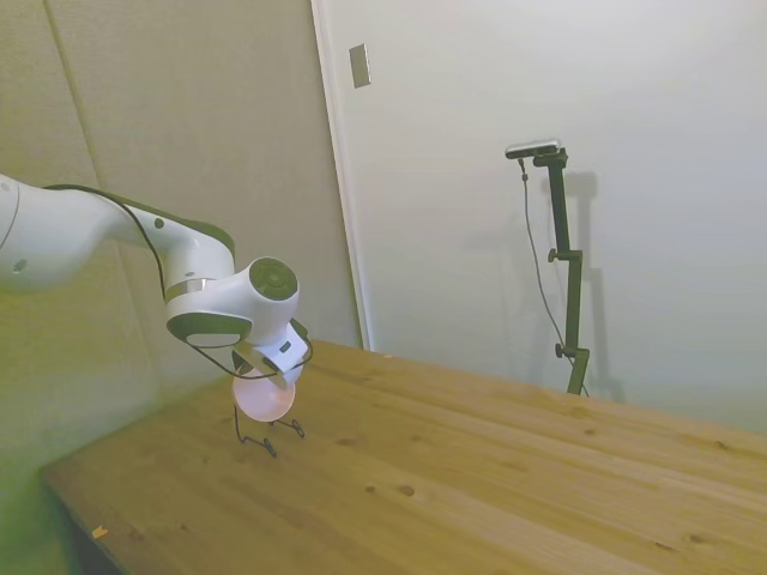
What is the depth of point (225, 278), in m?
0.63
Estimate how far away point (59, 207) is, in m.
0.47
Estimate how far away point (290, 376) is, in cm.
77.0
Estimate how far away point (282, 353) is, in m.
0.74
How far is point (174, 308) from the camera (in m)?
0.61
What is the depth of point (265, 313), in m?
0.64
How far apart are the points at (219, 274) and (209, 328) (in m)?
0.08
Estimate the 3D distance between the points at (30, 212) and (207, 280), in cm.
22.1
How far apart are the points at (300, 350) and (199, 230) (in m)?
0.24
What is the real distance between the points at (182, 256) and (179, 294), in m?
0.06
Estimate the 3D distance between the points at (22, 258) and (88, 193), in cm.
12.5
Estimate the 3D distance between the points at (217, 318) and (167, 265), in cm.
11.2
